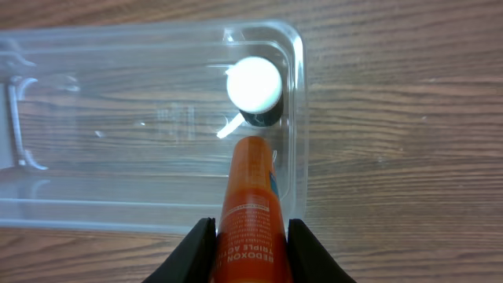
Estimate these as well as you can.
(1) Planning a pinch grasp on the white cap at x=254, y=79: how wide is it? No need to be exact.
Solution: ~0.03 metres
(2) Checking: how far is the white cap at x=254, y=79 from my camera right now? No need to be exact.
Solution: ~0.13 metres
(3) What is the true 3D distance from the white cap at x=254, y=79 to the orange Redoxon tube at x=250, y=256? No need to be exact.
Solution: ~0.09 metres
